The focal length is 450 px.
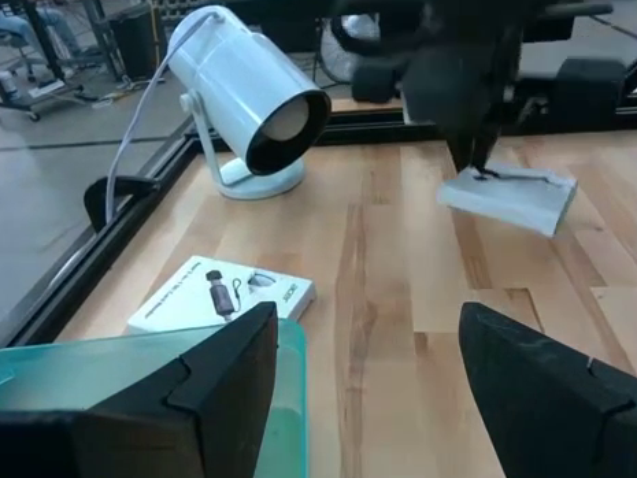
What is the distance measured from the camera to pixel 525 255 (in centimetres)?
37.0

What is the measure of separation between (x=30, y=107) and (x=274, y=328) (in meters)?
4.361

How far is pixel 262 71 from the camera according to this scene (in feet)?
1.420

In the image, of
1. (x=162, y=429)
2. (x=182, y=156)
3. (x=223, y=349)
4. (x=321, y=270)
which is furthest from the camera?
(x=182, y=156)

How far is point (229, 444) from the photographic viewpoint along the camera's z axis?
2.79 inches

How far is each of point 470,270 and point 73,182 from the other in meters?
2.914

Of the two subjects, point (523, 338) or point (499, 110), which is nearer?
point (523, 338)

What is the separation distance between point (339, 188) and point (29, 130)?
391.3cm

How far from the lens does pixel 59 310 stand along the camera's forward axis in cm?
36.7

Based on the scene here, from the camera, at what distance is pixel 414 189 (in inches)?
18.97

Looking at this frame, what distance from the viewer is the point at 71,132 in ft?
11.258

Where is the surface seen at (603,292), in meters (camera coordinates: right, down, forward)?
(0.215, 0.040, 0.326)

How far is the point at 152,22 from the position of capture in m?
3.664

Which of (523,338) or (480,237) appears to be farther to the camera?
(480,237)

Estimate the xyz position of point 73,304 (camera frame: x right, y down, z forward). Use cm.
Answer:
(-20.8, 5.6, 37.9)

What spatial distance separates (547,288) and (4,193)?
3204 mm

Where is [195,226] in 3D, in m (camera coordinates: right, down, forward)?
(-0.130, -0.013, 0.472)

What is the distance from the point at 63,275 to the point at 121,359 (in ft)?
0.597

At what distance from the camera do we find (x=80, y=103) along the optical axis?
396.2 cm

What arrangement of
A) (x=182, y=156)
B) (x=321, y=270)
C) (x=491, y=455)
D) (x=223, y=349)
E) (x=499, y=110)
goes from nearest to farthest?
(x=223, y=349) → (x=491, y=455) → (x=499, y=110) → (x=321, y=270) → (x=182, y=156)

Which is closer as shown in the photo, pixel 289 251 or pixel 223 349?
pixel 223 349

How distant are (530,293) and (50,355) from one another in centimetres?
32.5

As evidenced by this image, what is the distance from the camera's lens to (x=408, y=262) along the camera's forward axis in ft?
1.251
